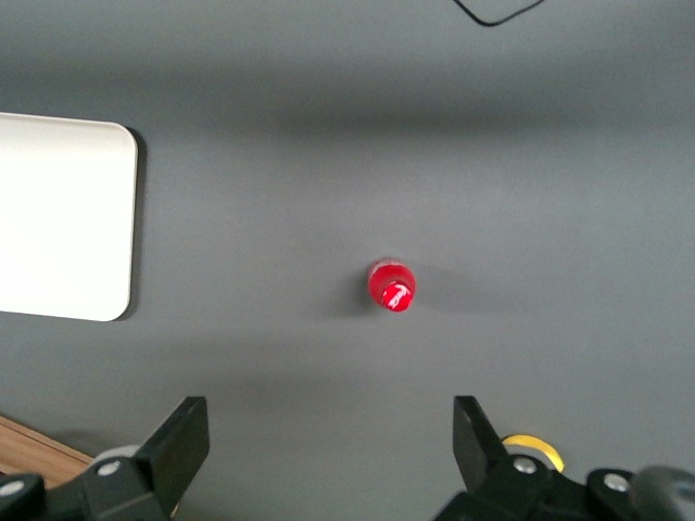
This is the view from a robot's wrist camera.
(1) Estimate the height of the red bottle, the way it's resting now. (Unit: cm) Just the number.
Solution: 19
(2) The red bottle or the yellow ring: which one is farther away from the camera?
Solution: yellow ring
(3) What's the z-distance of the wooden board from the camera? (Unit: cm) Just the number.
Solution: 56
